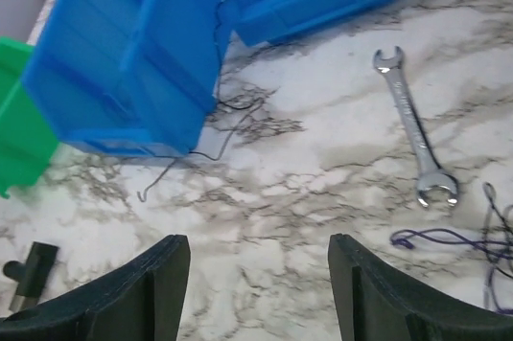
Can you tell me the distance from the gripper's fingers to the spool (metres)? not visible
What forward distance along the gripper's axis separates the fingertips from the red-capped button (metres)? no red-capped button visible
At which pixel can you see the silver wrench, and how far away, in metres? <412, 125>, 0.289 meters
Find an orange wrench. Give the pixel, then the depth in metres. not in frame
